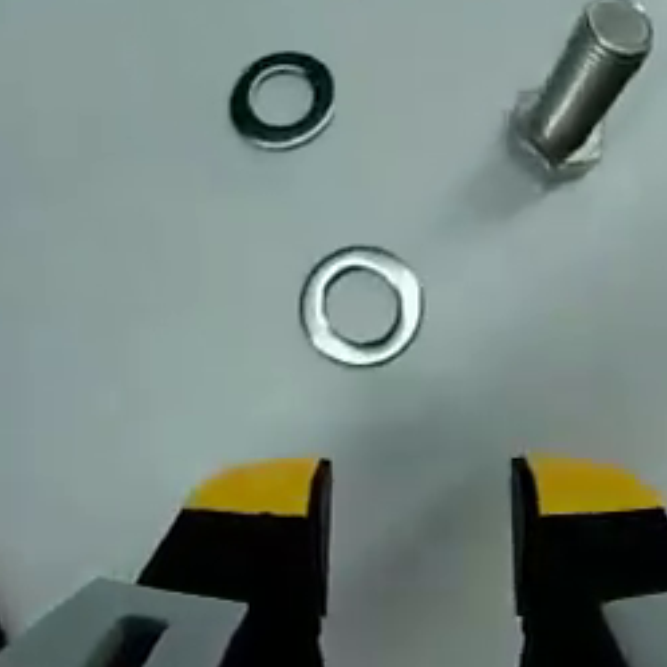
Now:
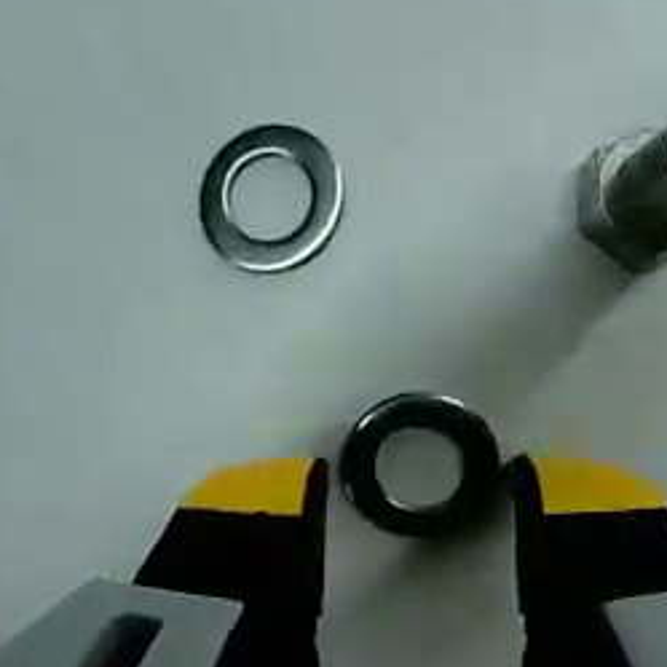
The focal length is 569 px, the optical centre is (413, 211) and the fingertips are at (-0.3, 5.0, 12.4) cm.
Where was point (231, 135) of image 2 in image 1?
[261, 55]
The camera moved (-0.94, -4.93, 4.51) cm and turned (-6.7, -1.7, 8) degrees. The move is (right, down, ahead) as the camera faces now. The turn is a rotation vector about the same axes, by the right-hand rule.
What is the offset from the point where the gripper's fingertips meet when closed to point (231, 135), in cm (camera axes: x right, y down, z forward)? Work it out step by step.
In image 1: (261, 55)
Lens distortion: small
Corrected for the turn = (261, 55) rotated by (6.7, 1.7, -8) degrees = (248, 5)
Parallax in y = 5 - 135 = -130 px
Pixels from centre = 5 - 211 = -206 px
Depth = (focal length * move down - pixels from centre * move ahead) / parallax = (569 * (-4.93) - (-206) * 4.51) / (-130) = (-2805.17 - (-929.06)) / (-130) = -1876.11 / (-130) = 14.4 cm
Right of the camera ≈ -4.9 cm
Down from the camera ≈ -2.0 cm
Offset = (right, down, depth) - fingertips = (-4.9, -2.0, 14.4) - (-0.3, 5.0, 12.4) = (-4.6, -7.0, 2.0) cm
Between the fingers? no
